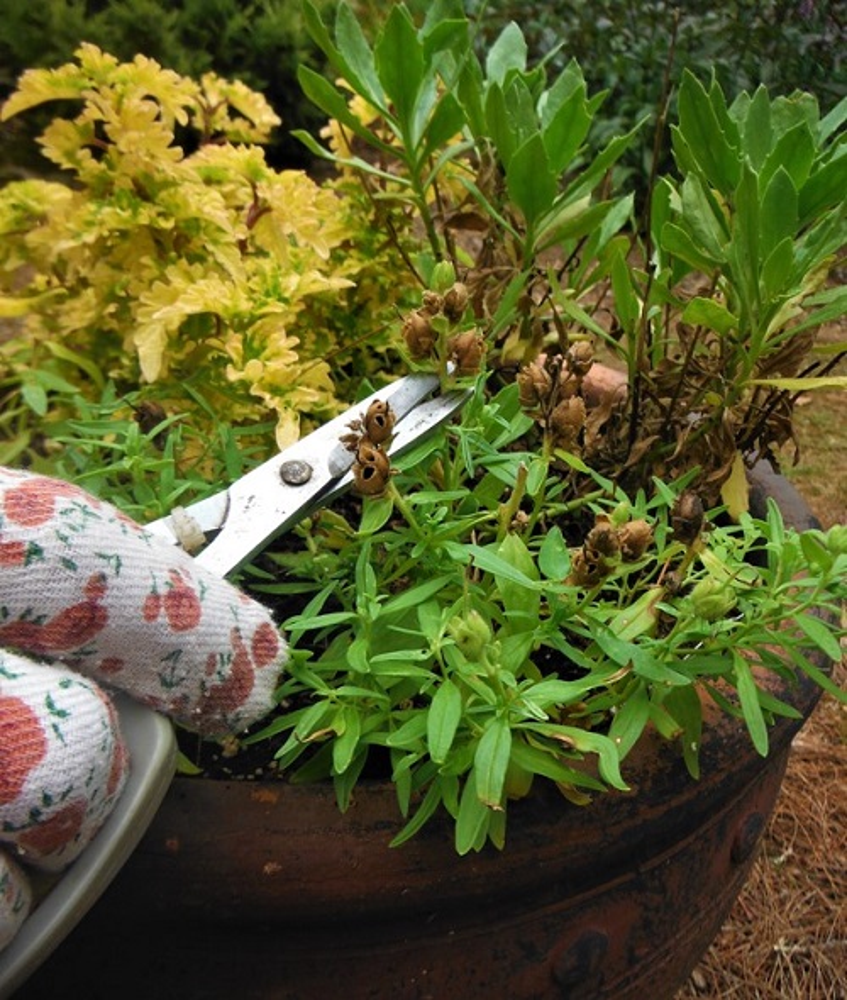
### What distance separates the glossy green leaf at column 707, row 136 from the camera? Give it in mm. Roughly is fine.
578

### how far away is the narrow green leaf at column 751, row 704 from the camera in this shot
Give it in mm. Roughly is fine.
506

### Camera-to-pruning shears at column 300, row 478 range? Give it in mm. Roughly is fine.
531

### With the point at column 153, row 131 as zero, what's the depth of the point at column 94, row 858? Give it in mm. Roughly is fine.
-208

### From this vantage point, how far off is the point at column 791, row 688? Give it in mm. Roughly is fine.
555

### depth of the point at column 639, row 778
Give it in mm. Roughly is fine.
519

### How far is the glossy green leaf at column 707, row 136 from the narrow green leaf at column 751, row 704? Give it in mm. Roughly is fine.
204

